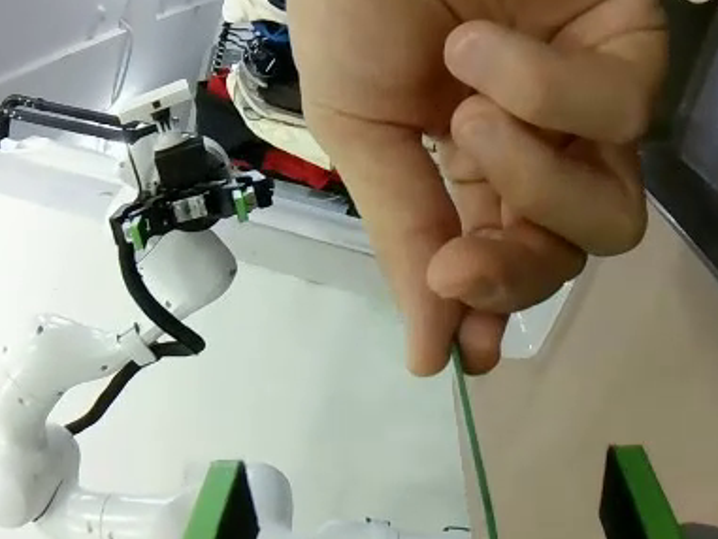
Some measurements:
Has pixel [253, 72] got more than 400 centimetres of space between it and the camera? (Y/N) N.
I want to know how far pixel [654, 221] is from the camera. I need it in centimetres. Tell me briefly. Seen from the camera, pixel [654, 221] lies at a depth of 44.9 centimetres.
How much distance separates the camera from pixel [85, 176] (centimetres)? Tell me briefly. Pixel [85, 176] is at a depth of 201.0 centimetres.
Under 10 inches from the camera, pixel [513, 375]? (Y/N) N.
